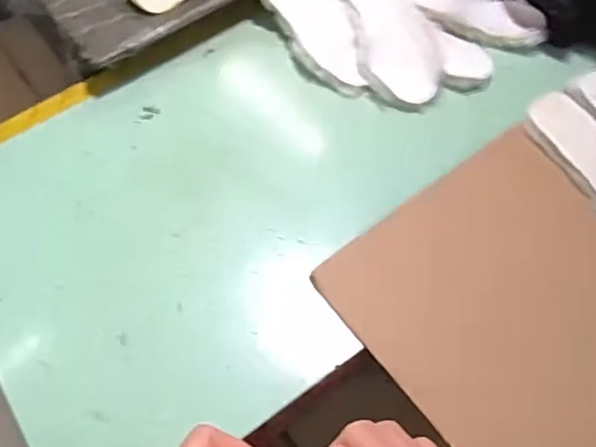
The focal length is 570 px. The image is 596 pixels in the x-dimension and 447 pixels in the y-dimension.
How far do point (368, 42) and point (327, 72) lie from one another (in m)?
0.065

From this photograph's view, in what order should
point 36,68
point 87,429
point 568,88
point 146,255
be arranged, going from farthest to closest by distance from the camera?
point 36,68, point 568,88, point 146,255, point 87,429

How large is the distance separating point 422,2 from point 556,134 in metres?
0.244

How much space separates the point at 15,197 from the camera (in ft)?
2.197

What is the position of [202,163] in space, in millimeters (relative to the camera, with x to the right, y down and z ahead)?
(-118, -73, 684)

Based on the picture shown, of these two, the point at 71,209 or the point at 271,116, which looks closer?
the point at 71,209

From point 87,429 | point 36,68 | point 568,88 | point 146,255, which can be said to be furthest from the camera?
point 36,68

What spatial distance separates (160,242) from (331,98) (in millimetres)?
291

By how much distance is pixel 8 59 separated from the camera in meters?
1.742

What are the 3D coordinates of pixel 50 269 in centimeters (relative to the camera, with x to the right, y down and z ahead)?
(-28.4, 5.3, 62.8)

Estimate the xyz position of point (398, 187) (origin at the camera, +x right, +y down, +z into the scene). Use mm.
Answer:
(112, -40, 652)

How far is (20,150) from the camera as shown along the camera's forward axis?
2.306ft

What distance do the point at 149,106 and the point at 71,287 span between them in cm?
26.3

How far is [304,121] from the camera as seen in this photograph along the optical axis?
2.357 feet

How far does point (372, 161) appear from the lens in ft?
2.220

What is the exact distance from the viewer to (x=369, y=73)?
74.6 centimetres

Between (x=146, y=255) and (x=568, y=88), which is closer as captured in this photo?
(x=146, y=255)

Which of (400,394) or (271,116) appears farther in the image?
(271,116)

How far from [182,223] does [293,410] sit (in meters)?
0.242

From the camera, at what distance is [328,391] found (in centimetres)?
55.9

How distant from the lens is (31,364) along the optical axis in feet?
1.863

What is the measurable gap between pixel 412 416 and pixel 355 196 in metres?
0.243

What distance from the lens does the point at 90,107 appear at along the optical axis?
742 mm
